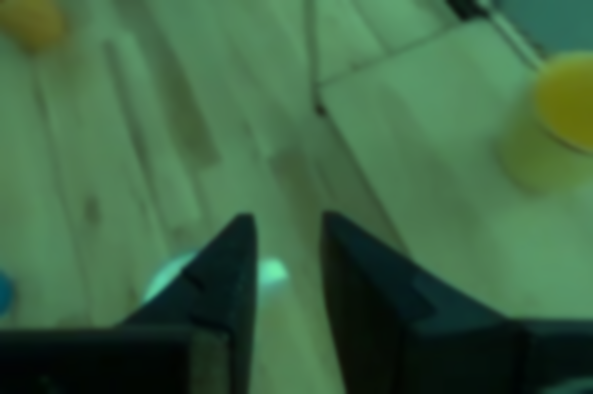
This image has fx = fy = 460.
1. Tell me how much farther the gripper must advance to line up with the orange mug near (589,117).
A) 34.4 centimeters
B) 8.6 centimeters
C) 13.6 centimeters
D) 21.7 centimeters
D
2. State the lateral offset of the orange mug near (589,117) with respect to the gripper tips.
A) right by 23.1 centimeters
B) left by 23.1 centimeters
A
